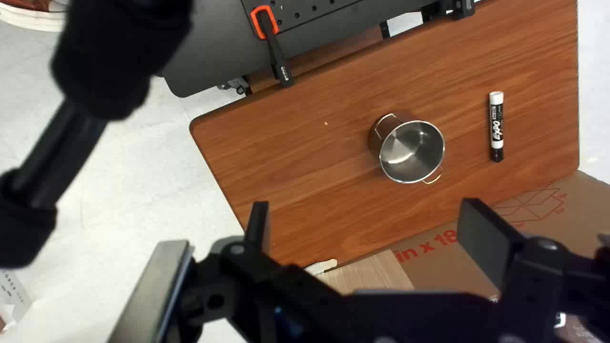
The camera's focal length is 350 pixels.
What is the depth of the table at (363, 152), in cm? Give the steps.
True span ≈ 60.8 cm
Edges: (229, 204), (576, 70)
Span in the image = √((576 - 229)² + (204 - 70)²) = 372 px
Depth = focal length × true span / span in the image = 350 × 60.8 / 372 = 57.2 cm
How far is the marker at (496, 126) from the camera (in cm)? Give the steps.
True span ≈ 12.6 cm
Edges: (496, 91), (496, 162)
Span in the image = 162 - 91 = 71 px
Depth = focal length × true span / span in the image = 350 × 12.6 / 71 = 62.1 cm
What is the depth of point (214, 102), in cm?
126.1
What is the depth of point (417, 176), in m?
0.543
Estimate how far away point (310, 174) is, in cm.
56.4
